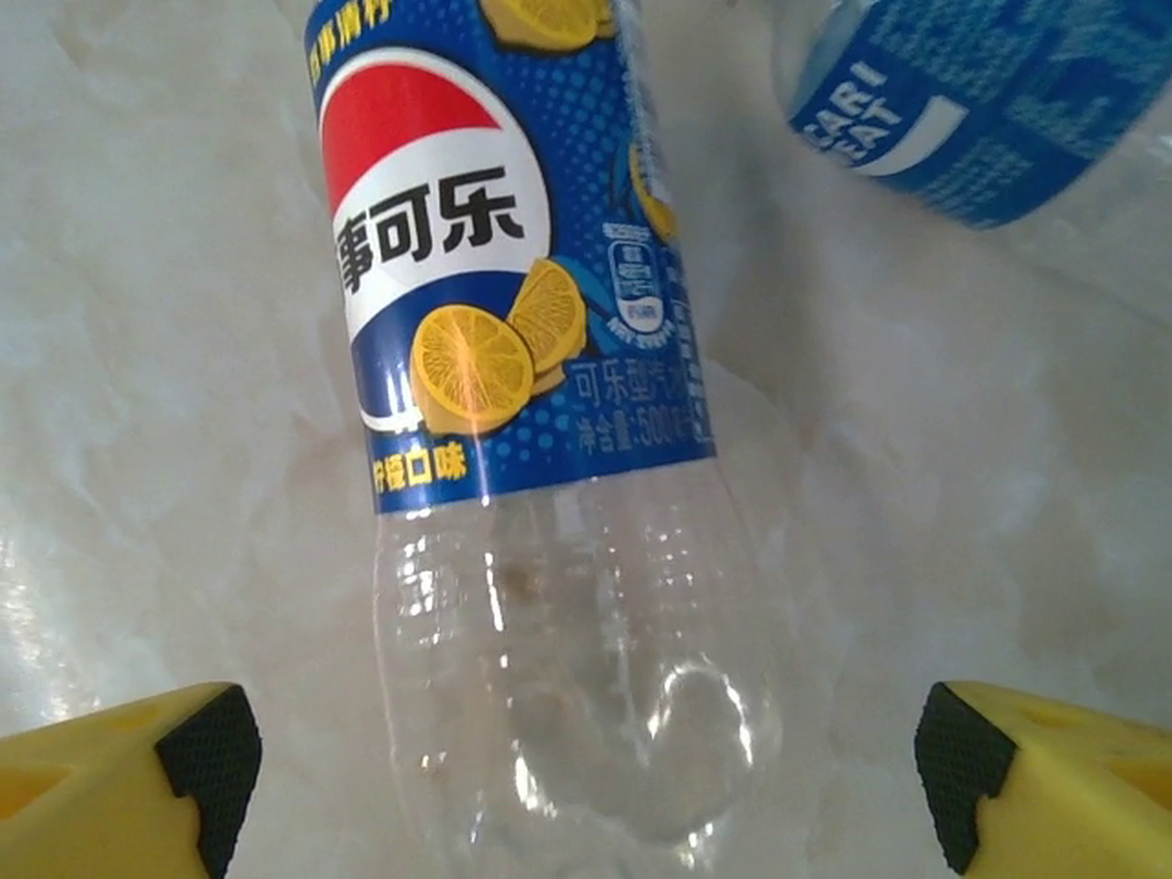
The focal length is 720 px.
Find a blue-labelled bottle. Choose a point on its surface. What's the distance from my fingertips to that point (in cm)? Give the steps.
Where the fingertips would meet: at (591, 719), depth ≈ 9.3 cm
Blue-labelled bottle: at (575, 651), depth ≈ 15.3 cm
Forward = object depth − fingertip depth = 15.3 − 9.3 = 6.0 cm
Right of the fingertips ≈ -0.3 cm
Down from the fingertips ≈ 0.8 cm
Straight-line distance = √(forward² + right² + down²) = √(6.0² + (-0.3)² + 0.8²) = 6.1 cm
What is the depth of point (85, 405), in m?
0.147
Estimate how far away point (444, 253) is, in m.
0.096
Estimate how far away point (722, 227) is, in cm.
16.0
